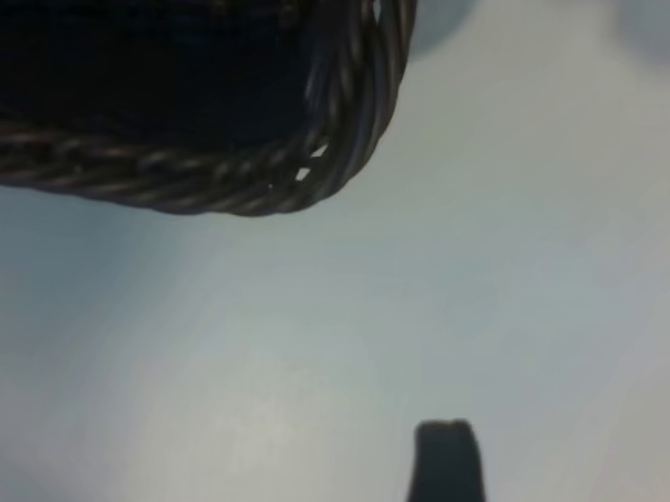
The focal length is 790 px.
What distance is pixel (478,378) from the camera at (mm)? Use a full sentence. From the viewpoint of this photo, pixel (478,378) is 276 millimetres away.
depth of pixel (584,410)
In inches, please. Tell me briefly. Pixel (584,410) is at a depth of 10.8 inches.
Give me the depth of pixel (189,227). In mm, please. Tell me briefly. Pixel (189,227) appears at a camera distance of 279 millimetres.
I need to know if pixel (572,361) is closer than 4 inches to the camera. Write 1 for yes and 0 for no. 0
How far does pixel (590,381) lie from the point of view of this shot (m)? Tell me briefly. The z-distance from the camera to pixel (590,381) is 0.273 metres.
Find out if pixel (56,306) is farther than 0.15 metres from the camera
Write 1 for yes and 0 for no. 1
